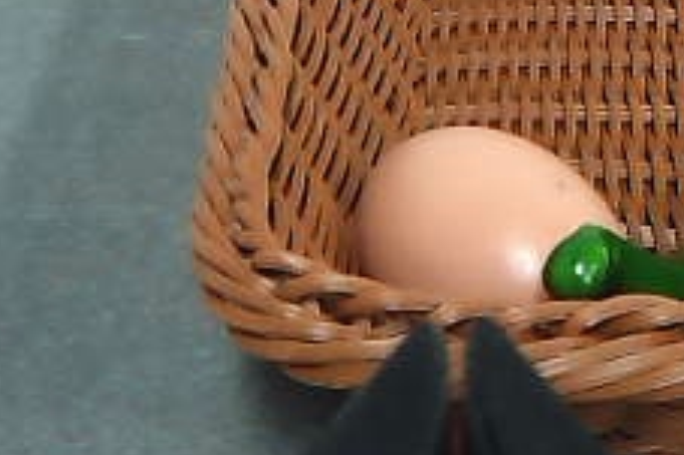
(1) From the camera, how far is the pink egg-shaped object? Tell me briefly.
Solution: Maybe 244 mm.
